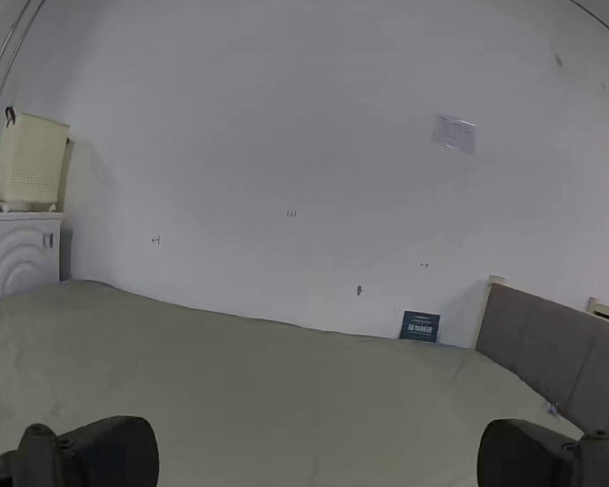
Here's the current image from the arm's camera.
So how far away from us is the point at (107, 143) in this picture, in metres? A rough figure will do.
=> 1.30 m
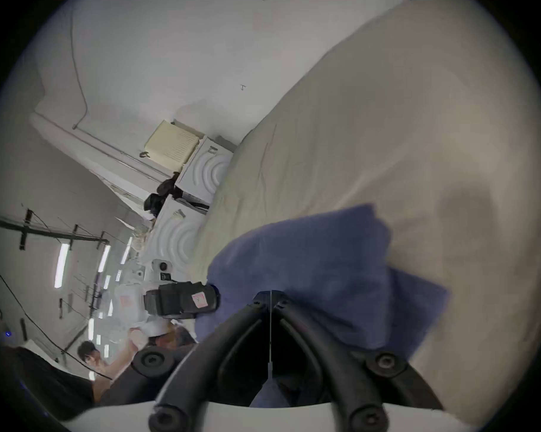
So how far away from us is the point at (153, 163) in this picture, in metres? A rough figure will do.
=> 1.79 m
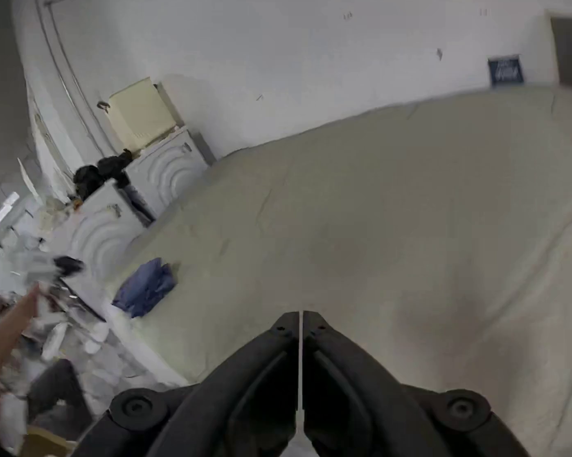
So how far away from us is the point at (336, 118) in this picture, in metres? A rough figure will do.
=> 1.11 m
